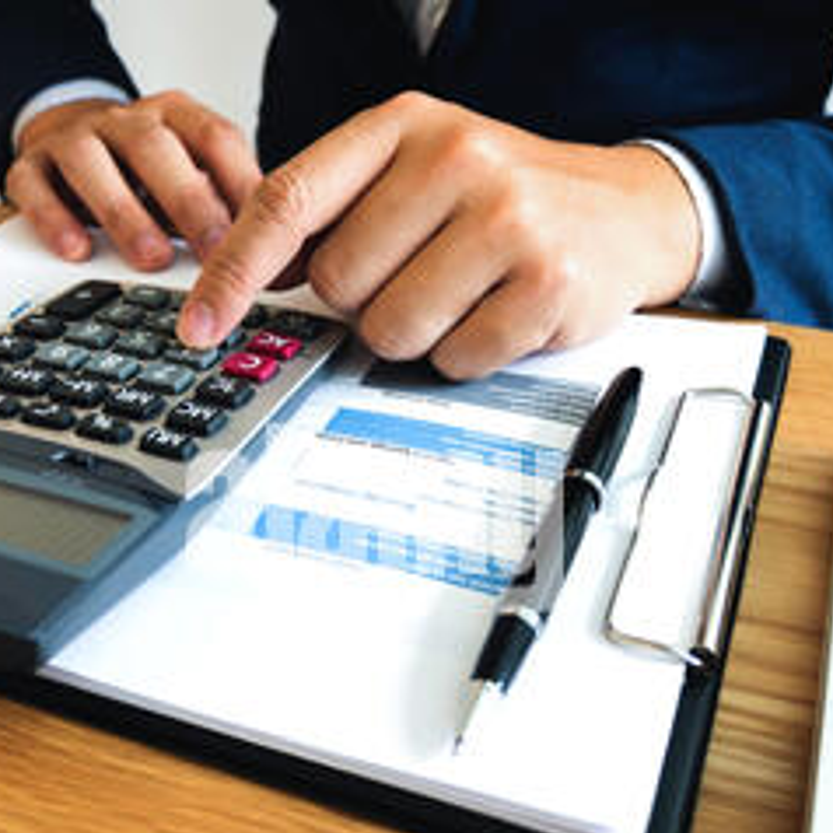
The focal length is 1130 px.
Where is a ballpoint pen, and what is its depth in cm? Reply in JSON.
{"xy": [551, 551], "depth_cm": 27.8}
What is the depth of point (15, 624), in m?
0.234
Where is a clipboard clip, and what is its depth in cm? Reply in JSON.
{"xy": [691, 526], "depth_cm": 29.1}
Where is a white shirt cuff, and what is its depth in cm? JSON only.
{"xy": [705, 222], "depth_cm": 39.2}
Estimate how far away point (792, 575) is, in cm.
29.8
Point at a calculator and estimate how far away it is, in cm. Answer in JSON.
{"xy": [8, 477], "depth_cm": 28.2}
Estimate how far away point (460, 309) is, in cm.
34.7
